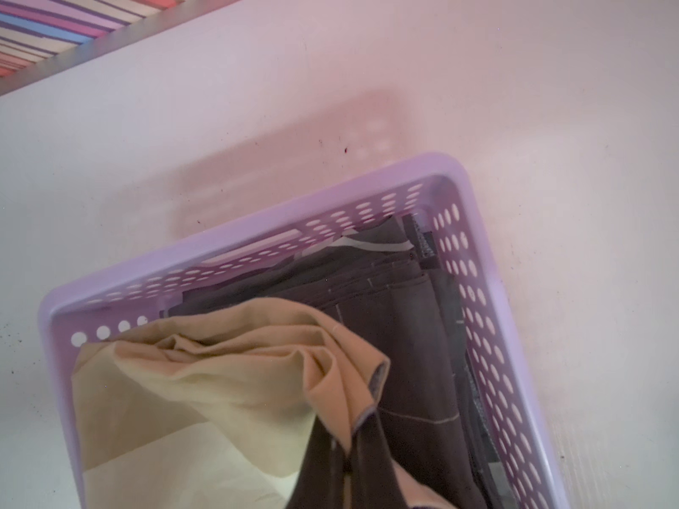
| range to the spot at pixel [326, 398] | 0.077 m. |
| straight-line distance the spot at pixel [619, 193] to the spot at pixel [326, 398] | 0.252 m. |
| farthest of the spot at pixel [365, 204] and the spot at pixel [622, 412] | The spot at pixel [622, 412]. |
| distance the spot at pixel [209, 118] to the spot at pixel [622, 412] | 0.387 m. |
